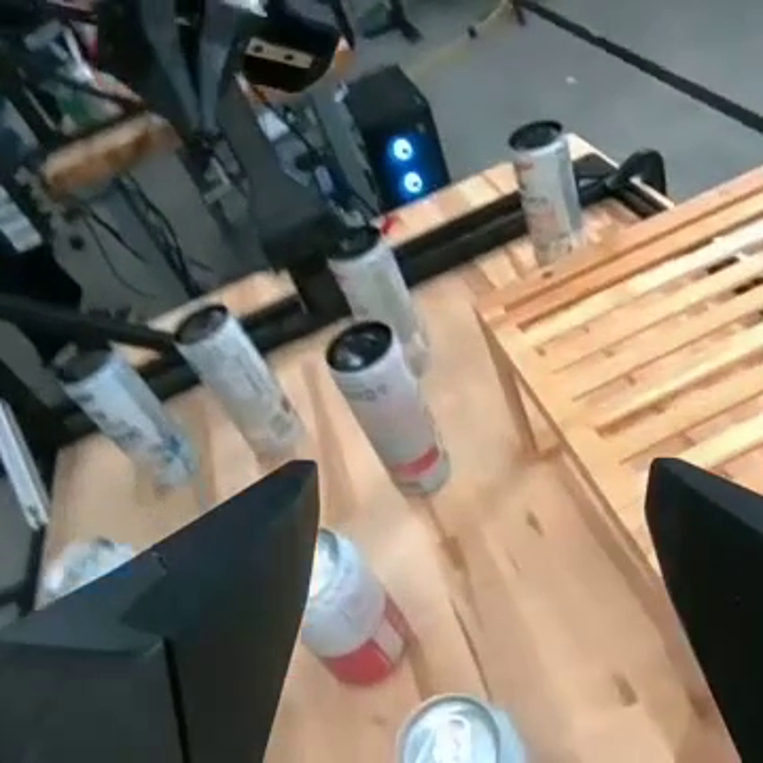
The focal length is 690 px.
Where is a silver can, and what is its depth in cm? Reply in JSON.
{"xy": [458, 730], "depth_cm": 30.3}
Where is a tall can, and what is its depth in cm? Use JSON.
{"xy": [217, 348], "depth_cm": 55.7}
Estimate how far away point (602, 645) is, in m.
0.422
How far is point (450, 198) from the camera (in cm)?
76.5
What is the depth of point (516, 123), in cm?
234.8
